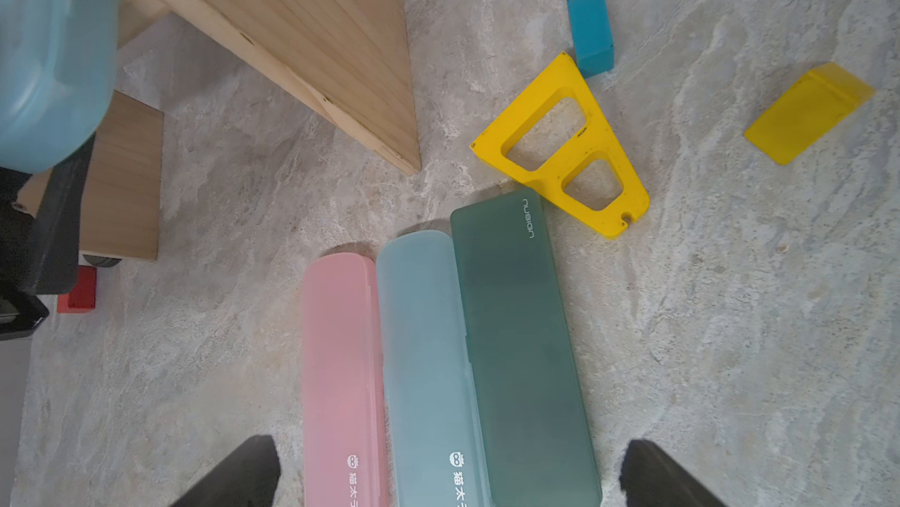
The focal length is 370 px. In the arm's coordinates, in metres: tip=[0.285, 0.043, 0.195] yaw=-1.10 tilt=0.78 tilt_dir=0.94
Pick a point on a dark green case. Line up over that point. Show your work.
Dark green case: at (519, 346)
Going straight down, the gripper lands at: (552, 378)
Offset right in the picture: about -0.021 m
Offset up in the picture: about 0.018 m
Picture right, in the arm's axes = (cos(yaw), sin(yaw)) = (cos(-1.10), sin(-1.10)) = (0.454, -0.891)
Picture up, in the arm's axes = (-sin(yaw), cos(yaw)) = (0.891, 0.454)
Move = offset right * picture right + offset up * picture up = -0.021 * (0.454, -0.891) + 0.018 * (0.891, 0.454) = (0.007, 0.027) m
New position = tip + move = (0.285, 0.043) + (0.007, 0.027) = (0.292, 0.070) m
Distance to move = sqrt(0.007^2 + 0.027^2) = 0.028 m
Already lined up (within 0.02 m)? 0.028 >= 0.02, so no
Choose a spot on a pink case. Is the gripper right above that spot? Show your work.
Pink case: at (342, 379)
Going straight down, the gripper lands at: (552, 378)
Offset right in the picture: about -0.183 m
Offset up in the picture: about -0.012 m
Picture right, in the arm's axes = (cos(yaw), sin(yaw)) = (cos(-1.10), sin(-1.10)) = (0.454, -0.891)
Picture up, in the arm's axes = (-sin(yaw), cos(yaw)) = (0.891, 0.454)
Move = offset right * picture right + offset up * picture up = -0.183 * (0.454, -0.891) + (-0.012) * (0.891, 0.454) = (-0.094, 0.158) m
New position = tip + move = (0.285, 0.043) + (-0.094, 0.158) = (0.191, 0.201) m
Distance to move = sqrt((-0.094)^2 + 0.158^2) = 0.184 m
Lined up (within 0.02 m)? 0.184 >= 0.02, so no
